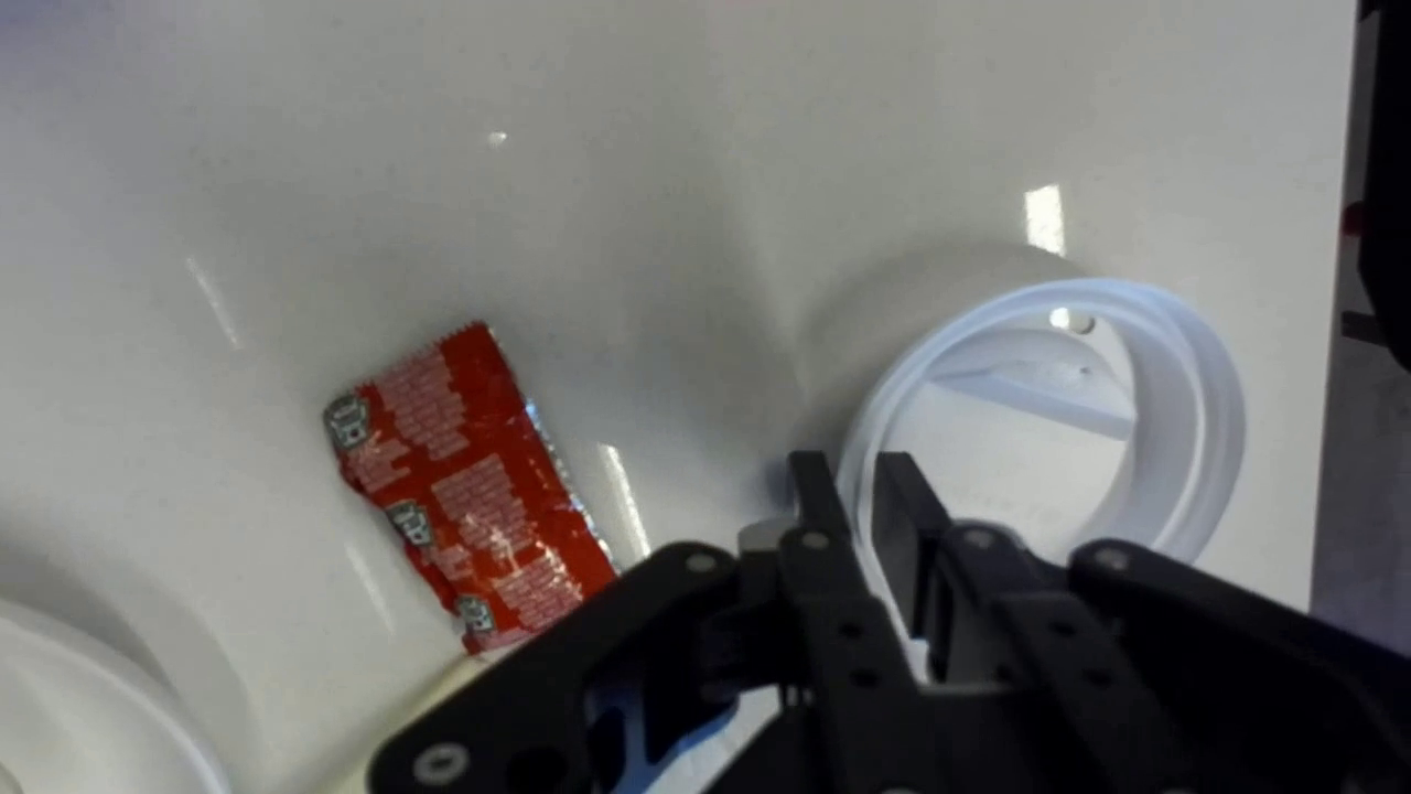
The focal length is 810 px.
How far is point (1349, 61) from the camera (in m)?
0.16
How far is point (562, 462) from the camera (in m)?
0.16
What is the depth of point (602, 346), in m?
0.16
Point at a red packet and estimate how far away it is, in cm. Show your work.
Position in the image: (474, 486)
Endpoints: (399, 535), (552, 449)
Size in the image = sqrt((552 - 399)**2 + (535 - 449)**2) = 176 px
True size ~ 3.2 cm
Depth = focal length * true size / size in the image = 810 * 3.2 / 176 = 14.7 cm
